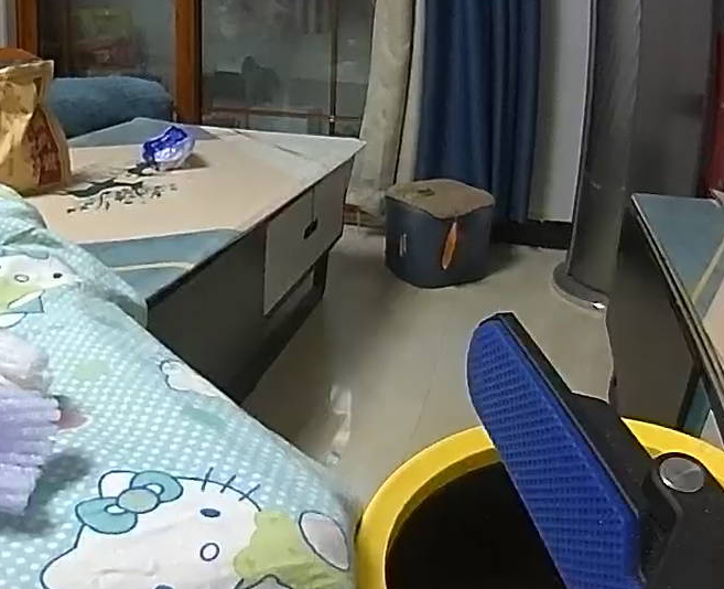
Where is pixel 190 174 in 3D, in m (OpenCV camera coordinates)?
(-0.344, -0.239, 1.318)

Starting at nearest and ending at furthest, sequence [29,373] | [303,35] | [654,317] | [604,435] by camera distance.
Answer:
[604,435] < [29,373] < [654,317] < [303,35]

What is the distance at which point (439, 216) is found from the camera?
1.842 m

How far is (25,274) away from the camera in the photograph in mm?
442

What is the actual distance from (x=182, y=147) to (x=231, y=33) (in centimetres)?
133.8

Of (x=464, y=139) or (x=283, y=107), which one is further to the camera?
(x=283, y=107)

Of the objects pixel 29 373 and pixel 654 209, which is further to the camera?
pixel 654 209

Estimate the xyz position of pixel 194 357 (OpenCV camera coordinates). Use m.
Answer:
(-0.250, 0.100, 1.016)

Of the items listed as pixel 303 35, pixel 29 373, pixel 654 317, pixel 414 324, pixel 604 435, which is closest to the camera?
pixel 604 435

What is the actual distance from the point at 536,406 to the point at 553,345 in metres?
1.618

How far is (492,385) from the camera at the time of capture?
0.377 feet

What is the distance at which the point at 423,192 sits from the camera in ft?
6.498

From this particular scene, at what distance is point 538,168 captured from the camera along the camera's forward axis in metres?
2.170

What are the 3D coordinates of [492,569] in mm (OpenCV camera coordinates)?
(102, 199, 460)

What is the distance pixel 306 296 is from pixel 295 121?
1125 mm

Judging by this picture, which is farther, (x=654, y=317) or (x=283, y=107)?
(x=283, y=107)

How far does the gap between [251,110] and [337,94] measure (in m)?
0.364

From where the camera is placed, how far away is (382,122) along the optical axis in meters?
2.098

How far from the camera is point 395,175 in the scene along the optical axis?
2.189 metres

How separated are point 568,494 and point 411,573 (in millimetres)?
347

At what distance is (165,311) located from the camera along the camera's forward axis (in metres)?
0.848

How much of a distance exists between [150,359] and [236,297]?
0.744 metres

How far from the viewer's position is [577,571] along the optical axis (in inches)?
3.39
